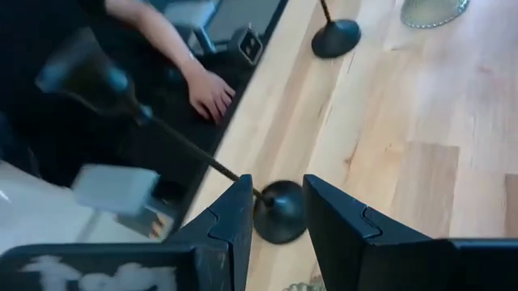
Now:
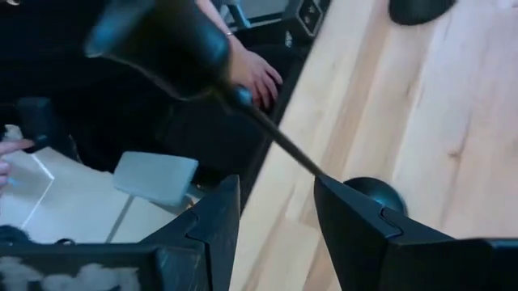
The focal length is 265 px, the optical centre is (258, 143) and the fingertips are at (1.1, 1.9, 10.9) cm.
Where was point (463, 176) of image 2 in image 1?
[352, 177]
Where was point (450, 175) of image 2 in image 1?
[343, 176]
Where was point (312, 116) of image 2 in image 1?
[249, 131]
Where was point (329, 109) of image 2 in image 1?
[262, 125]
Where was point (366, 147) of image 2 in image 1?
[288, 155]
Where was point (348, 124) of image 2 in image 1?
[276, 137]
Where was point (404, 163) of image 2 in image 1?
[313, 168]
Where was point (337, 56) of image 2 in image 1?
[272, 81]
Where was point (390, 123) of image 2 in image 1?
[306, 136]
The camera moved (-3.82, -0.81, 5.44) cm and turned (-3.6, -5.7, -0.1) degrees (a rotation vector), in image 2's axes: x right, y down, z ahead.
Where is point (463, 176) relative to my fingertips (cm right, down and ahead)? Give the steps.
Same point in image 1: (352, 177)
Lens distortion: small
Without the rotation = (352, 177) rotated by (3.6, 5.7, 0.1) degrees = (382, 161)
Parallax in x = 382 − 463 = -81 px
Pixels from centre = 382 − 258 = 124 px
Depth = (focal length × move right − pixels from centre × move ahead) / parallax = (265 × (-3.82) − 124 × 5.44) / (-81) = (-1012.3 − 674.56) / (-81) = -1686.86 / (-81) = 20.8 cm
Right of the camera ≈ 16.4 cm
Down from the camera ≈ 2.6 cm
From the fingertips = (right, down, depth) − fingertips = (16.4, 2.6, 20.8) − (1.1, 1.9, 10.9) = (15.3, 0.7, 9.9) cm
If I closed now, would that point be between the fingertips? no
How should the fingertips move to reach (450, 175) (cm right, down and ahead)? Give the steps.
Same point in image 1: (343, 176)
Lens distortion: small
Without the rotation = (343, 176) rotated by (3.6, 5.7, 0.1) degrees = (372, 160)
Parallax in x = 372 − 450 = -78 px
Pixels from centre = 372 − 258 = 114 px
Depth = (focal length × move right − pixels from centre × move ahead) / parallax = (265 × (-3.82) − 114 × 5.44) / (-78) = (-1012.3 − 620.16) / (-78) = -1632.46 / (-78) = 20.9 cm
Right of the camera ≈ 15.4 cm
Down from the camera ≈ 2.5 cm
From the fingertips = (right, down, depth) − fingertips = (15.4, 2.5, 20.9) − (1.1, 1.9, 10.9) = (14.3, 0.6, 10.0) cm
If I closed now, would that point be between the fingertips? no
